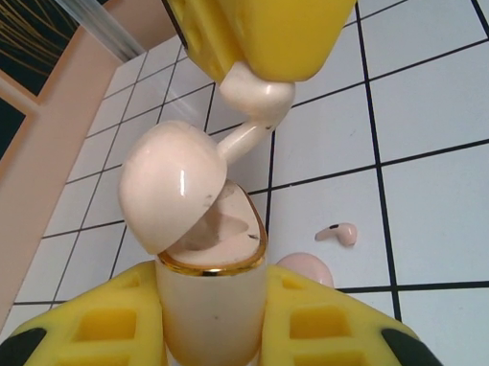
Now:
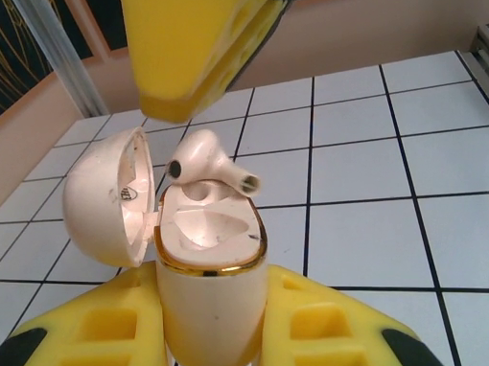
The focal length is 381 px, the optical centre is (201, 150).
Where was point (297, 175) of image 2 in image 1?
[349, 55]
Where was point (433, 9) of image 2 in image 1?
out of view
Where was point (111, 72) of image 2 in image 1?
[134, 8]
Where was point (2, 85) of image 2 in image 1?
[37, 53]
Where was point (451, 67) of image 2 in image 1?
out of view
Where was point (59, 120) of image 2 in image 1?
[101, 71]
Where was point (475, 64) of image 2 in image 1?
out of view
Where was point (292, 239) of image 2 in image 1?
[356, 121]
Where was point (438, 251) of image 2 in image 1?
out of view
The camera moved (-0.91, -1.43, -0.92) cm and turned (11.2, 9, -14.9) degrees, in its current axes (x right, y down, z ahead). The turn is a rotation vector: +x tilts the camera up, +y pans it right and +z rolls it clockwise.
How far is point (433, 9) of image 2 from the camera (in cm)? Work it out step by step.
In image 1: out of view, so can't triangulate
Depth ≈ 57.6 cm
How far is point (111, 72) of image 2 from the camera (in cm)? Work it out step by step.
In image 1: (134, 8)
Lens distortion: small
Without the rotation = (134, 8) rotated by (-11.2, -9, 14.9) degrees = (105, 65)
Shift in y = 65 − 72 = -7 px, too small to triangulate
Depth ≈ 79.5 cm
